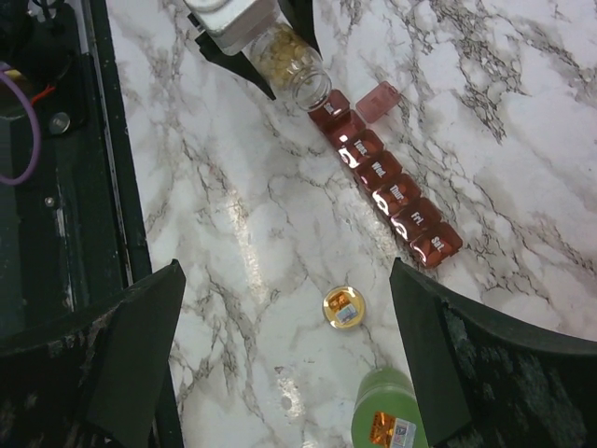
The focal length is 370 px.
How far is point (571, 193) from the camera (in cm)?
32.7
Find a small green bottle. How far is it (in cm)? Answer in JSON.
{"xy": [386, 419], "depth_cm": 22.0}
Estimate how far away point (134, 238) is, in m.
0.41
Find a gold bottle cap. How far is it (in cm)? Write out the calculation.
Position in the image: (342, 302)
Edges: (323, 308), (365, 308)
Size in the image = 365 - 323 = 42 px
Physical size ≈ 3.8 cm
Depth = focal length * physical size / size in the image = 370 * 3.8 / 42 = 33.5 cm
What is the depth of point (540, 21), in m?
0.37
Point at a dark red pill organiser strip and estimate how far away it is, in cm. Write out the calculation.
Position in the image: (432, 240)
Edges: (366, 193), (401, 165)
Size in the image = sqrt((401 - 366)^2 + (193 - 165)^2) = 45 px
Physical size ≈ 4.1 cm
Depth = focal length * physical size / size in the image = 370 * 4.1 / 45 = 33.7 cm
